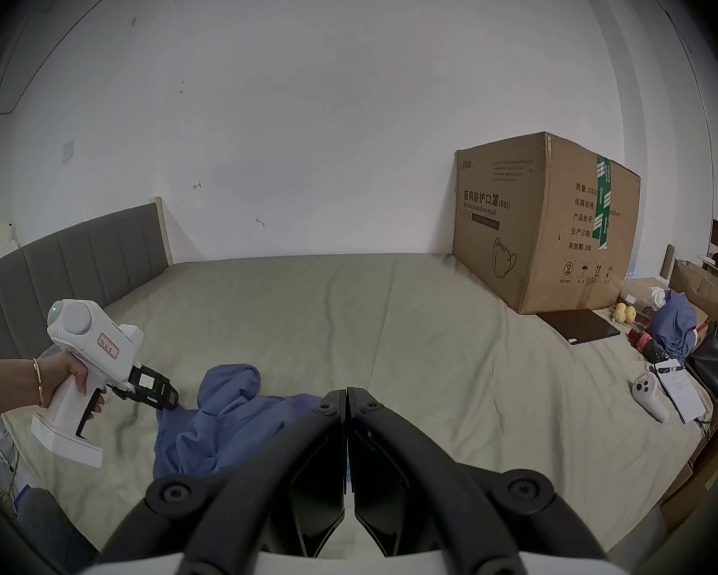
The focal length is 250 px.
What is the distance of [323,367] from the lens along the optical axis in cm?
43.6

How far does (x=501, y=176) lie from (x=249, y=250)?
1.117 metres

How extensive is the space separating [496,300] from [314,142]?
3.109 ft

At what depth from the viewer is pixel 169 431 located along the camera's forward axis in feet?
0.825

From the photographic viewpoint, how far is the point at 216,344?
0.484m

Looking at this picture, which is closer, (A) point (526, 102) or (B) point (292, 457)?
(B) point (292, 457)

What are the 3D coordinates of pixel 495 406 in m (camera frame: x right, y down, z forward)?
(0.224, 0.194, 0.334)

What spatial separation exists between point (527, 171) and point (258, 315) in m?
0.821

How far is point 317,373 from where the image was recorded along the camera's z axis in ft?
1.387

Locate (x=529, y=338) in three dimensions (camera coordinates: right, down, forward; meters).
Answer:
(0.408, 0.121, 0.494)

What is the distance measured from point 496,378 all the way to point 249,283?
2.567 feet

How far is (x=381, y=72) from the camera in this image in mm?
810

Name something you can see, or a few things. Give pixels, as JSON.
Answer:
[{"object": "grey headboard", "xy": [70, 257]}, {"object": "white controller", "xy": [649, 396]}, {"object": "shirt", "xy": [239, 412]}]

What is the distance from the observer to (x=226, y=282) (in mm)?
819

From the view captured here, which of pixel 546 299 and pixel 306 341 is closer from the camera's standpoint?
pixel 306 341

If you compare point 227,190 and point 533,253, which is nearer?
point 533,253

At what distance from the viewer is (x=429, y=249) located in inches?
45.52

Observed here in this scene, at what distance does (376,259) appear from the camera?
1041mm
